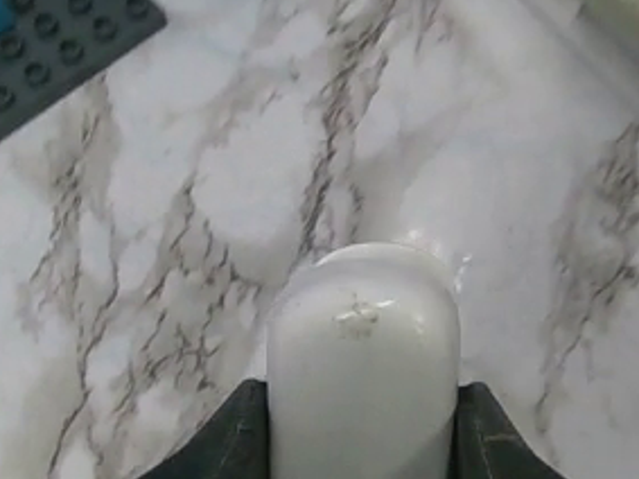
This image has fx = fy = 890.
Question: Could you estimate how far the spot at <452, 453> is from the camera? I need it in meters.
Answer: ~0.129 meters.

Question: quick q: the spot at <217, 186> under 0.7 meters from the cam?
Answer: Yes.

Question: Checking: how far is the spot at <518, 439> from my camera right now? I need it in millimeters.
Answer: ~113 millimeters.

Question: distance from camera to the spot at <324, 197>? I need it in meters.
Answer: ~0.344 meters.

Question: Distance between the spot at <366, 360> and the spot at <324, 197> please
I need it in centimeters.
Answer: ~22.3 centimeters.

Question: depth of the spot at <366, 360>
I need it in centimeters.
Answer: ~12.3 centimeters.

